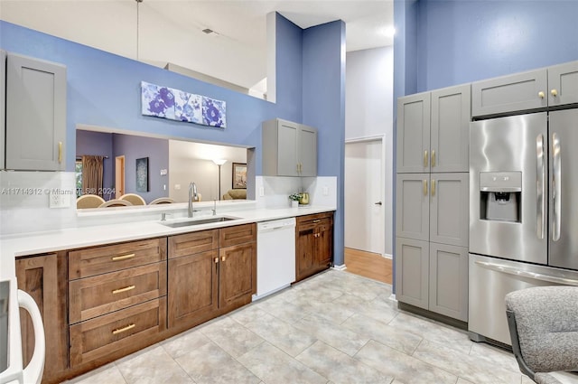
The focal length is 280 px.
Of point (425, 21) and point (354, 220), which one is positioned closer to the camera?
point (425, 21)

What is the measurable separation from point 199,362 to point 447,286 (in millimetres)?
2160

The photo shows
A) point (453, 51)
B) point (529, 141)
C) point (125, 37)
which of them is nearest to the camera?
point (529, 141)

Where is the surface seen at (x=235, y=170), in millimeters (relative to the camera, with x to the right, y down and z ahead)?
(-1398, -564, 7176)

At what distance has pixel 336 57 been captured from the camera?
4.09 meters

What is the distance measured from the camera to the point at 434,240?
254cm

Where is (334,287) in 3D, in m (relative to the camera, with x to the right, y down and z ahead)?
(0.56, 1.17, 3.38)

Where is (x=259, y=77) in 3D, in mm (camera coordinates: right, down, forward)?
(-686, -2681, 6445)

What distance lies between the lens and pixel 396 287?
2.86m

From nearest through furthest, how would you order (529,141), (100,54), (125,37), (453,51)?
(529,141) < (100,54) < (453,51) < (125,37)

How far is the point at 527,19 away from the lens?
2.54 meters

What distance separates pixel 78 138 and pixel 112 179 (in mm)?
1395

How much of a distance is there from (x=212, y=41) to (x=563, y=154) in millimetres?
4870

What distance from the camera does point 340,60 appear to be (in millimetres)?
4059

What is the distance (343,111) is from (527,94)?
2324 millimetres

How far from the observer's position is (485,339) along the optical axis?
2227 mm

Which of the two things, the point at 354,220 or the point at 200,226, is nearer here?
the point at 200,226

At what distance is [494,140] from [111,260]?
2994mm

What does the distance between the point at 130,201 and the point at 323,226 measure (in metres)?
2.49

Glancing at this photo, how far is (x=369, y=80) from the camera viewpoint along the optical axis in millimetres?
4824

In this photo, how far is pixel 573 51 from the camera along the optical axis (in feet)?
7.71

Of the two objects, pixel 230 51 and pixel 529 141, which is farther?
pixel 230 51

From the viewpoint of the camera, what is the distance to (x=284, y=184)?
418 cm
